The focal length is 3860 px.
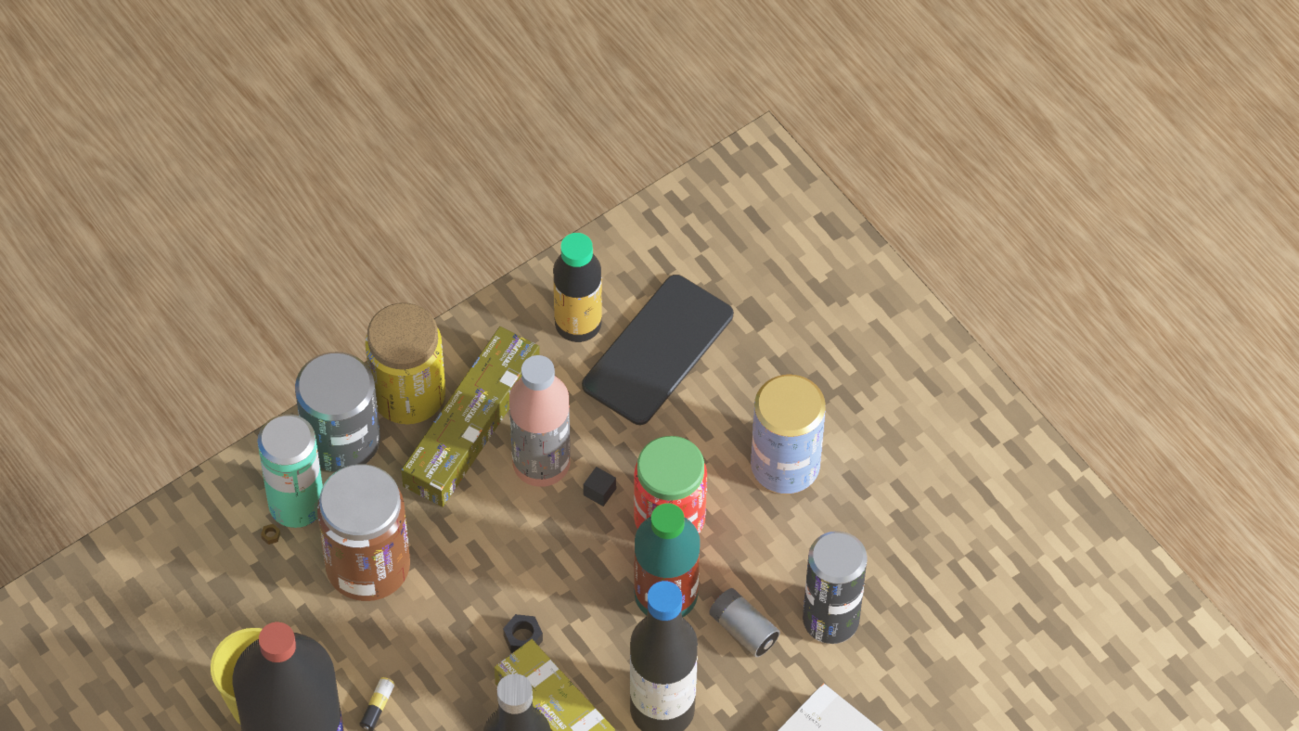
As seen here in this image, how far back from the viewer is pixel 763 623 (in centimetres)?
356.1

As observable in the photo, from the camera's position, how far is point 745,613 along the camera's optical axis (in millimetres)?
3565

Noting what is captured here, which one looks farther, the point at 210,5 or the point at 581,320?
the point at 210,5

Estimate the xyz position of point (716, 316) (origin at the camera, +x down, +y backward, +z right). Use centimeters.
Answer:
(-4.7, -375.2, 6.5)

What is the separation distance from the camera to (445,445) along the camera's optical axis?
11.966 ft

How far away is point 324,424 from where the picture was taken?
3588 millimetres

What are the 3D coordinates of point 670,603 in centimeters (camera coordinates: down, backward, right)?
(20.7, -334.9, 1.8)

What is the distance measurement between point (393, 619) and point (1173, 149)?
171.1 cm

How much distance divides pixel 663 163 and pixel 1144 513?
770mm

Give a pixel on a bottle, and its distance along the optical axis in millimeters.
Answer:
(539, 424), 3560 millimeters

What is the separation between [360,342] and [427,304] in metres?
0.099

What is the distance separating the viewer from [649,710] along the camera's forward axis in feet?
11.455

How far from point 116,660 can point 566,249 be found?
569 mm

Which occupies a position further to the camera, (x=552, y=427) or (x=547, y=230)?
(x=547, y=230)

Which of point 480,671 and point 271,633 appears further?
point 480,671

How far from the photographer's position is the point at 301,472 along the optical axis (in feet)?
11.646

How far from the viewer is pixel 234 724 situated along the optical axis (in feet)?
11.621

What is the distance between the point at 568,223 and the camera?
16.044 ft
